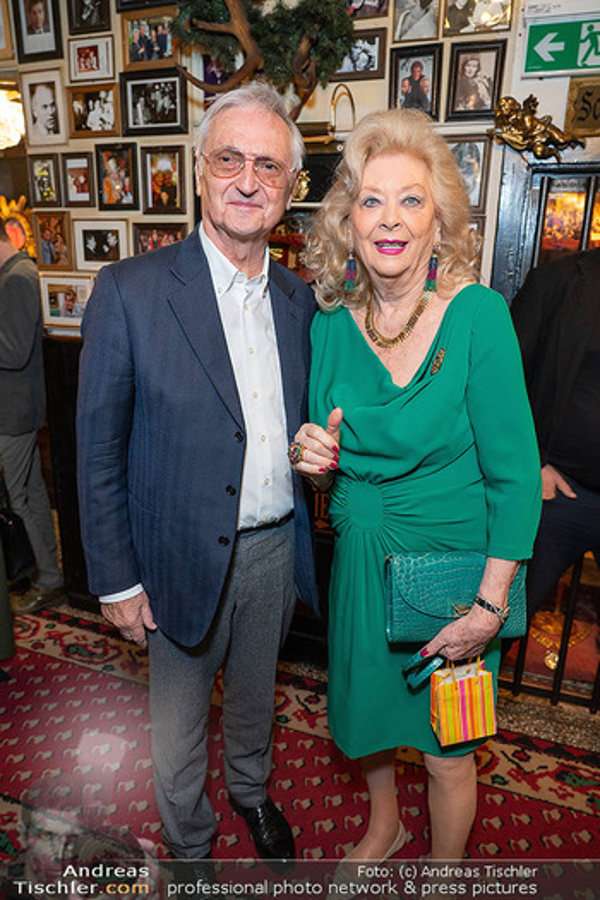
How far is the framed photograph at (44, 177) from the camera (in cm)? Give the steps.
Edge pixels: (43, 154), (46, 207)
True size ≈ 19.7 cm
Size in pixels = √((46 - 43)² + (207 - 154)²) = 53 px
Focal length ≈ 600 px
Depth = focal length · true size / size in pixels = 600 · 19.7 / 53 = 223.0 cm
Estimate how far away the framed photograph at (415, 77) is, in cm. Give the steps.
Edge pixels: (435, 43), (436, 121)
True size ≈ 22.8 cm
Size in pixels = √((436 - 435)² + (121 - 43)²) = 78 px
Depth = focal length · true size / size in pixels = 600 · 22.8 / 78 = 175.4 cm
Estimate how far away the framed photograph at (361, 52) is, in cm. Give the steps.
Edge pixels: (332, 78), (383, 78)
True size ≈ 15.4 cm
Size in pixels = 383 - 332 = 51 px
Depth = focal length · true size / size in pixels = 600 · 15.4 / 51 = 181.2 cm
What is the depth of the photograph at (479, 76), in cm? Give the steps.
Edge pixels: (477, 42), (472, 121)
True size ≈ 22.8 cm
Size in pixels = √((477 - 472)² + (121 - 42)²) = 79 px
Depth = focal length · true size / size in pixels = 600 · 22.8 / 79 = 173.2 cm
